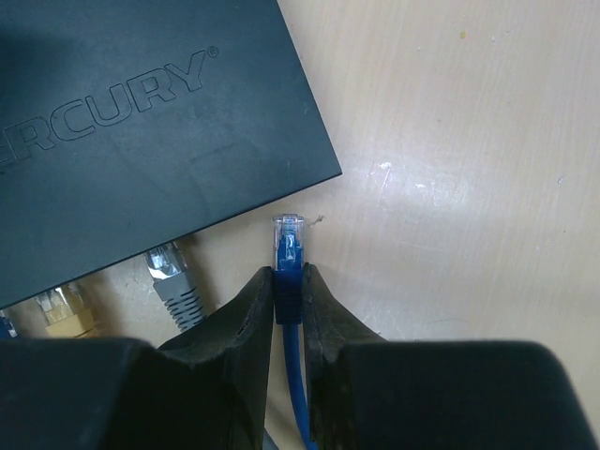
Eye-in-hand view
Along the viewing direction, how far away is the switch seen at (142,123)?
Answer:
12.8 cm.
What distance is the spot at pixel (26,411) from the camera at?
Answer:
3.1 cm.
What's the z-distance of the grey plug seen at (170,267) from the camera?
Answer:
13.8 cm.
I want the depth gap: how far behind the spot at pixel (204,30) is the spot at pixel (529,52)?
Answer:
2.8 cm.
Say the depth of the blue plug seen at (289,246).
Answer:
14.4 cm.
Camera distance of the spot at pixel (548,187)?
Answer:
15.9 cm.
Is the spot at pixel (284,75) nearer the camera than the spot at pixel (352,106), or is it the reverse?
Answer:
The spot at pixel (284,75).
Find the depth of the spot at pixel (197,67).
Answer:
12.7 cm.
